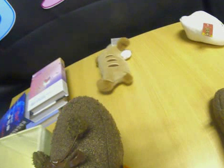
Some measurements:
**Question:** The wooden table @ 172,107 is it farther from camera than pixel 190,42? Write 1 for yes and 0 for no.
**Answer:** 0

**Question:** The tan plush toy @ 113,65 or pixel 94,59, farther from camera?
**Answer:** pixel 94,59

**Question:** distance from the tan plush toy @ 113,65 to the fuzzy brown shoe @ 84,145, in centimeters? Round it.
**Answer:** 42

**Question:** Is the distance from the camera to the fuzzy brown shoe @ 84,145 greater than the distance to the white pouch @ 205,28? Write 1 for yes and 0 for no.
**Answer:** 0

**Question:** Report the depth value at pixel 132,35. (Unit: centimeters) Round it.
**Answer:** 78

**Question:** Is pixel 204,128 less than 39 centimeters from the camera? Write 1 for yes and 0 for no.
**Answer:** 1

